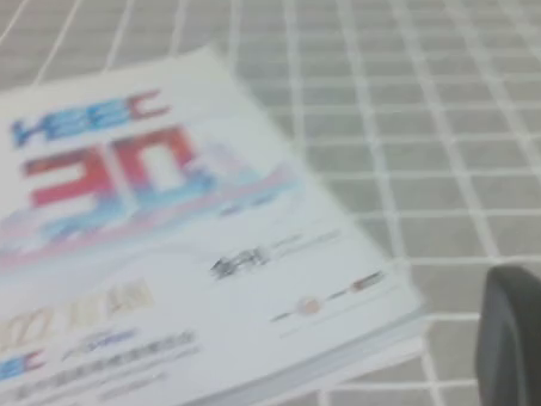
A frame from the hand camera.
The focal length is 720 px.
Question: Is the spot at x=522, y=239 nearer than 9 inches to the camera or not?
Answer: No.

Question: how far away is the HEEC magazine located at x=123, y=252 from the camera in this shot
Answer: 14.4 inches.

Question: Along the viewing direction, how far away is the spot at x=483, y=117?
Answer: 18.6 inches.

